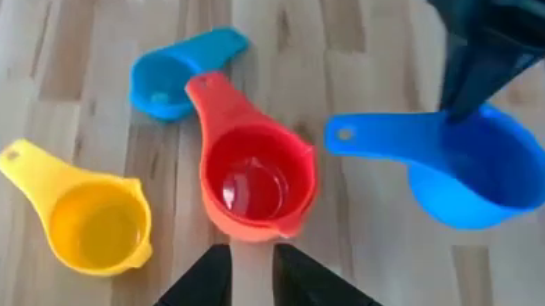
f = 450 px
A tray lid slides in from the camera's right side. Which is hidden last: the blue cup near (171, 65) or the orange measuring cup near (257, 158)?
=> The blue cup.
Suppose you trimmed away the right half of the picture. Would most of the yellow cup near (90, 204) remain?
=> Yes.
If image x increased to the left instead, would the x of the orange measuring cup near (257, 158) minus the x of the yellow cup near (90, 204) be positive or negative?
=> Negative.
If the image were displayed upside down on a monitor, which of the blue cup near (171, 65) or the yellow cup near (90, 204) would a viewer see further up the screen?
=> The yellow cup.
In a y-up frame laid over the photo, is the y component of the offset vector from the blue cup near (171, 65) toward the orange measuring cup near (257, 158) negative or positive?
=> Negative.
If the photo were flipped vertically, which side would the blue cup near (171, 65) be on, left or right?
=> Left.
